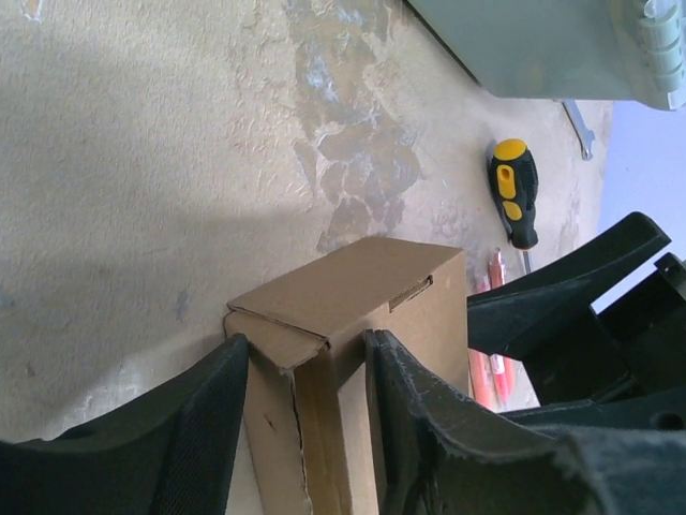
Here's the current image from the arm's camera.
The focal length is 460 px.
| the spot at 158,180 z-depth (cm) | 14 |
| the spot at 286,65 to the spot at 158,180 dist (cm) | 7 |
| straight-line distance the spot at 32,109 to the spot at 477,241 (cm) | 28 |
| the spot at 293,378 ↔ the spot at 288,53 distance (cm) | 12 |
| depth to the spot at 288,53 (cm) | 18 |
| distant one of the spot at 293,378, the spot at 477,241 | spot at 477,241 |
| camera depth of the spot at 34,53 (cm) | 11 |
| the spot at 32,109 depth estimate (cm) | 11 |
